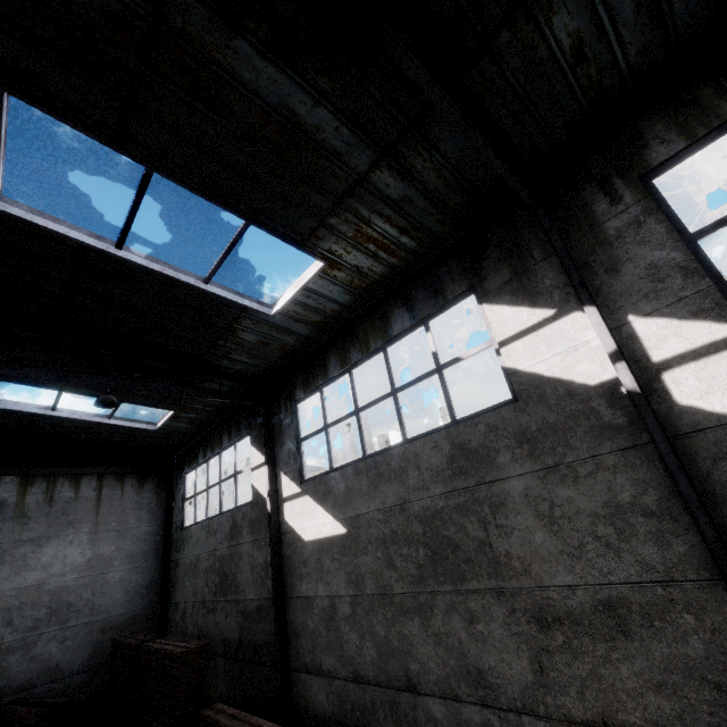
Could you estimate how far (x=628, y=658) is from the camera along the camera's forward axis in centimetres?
386

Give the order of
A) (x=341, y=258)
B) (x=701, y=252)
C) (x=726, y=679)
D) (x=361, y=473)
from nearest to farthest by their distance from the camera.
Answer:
1. (x=726, y=679)
2. (x=701, y=252)
3. (x=341, y=258)
4. (x=361, y=473)

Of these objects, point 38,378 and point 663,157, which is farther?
point 38,378

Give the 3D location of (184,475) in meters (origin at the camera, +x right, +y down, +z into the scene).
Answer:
(-7.13, 4.46, 14.49)

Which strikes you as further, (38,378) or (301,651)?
(301,651)

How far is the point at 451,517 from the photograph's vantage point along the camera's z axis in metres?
5.64

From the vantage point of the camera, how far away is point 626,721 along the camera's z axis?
3787mm

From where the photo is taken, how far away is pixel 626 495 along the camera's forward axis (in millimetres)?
4109

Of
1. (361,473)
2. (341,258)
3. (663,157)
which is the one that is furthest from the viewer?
(361,473)

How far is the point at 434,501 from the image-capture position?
591 centimetres

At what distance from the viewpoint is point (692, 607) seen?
11.8ft

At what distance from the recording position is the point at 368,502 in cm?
696

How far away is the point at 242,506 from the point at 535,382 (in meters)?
9.03

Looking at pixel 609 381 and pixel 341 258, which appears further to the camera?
pixel 341 258

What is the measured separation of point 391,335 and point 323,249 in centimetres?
212

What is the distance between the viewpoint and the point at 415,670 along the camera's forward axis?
564cm

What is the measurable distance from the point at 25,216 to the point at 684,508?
30.1 ft

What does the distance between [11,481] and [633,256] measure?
17517 mm

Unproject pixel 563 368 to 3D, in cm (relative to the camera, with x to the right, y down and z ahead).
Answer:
(266, 7, 483)

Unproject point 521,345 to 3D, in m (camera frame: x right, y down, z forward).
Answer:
(2.31, -0.26, 5.30)

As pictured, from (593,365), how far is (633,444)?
102cm

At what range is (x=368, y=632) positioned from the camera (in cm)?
642

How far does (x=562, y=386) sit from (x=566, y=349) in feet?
1.66
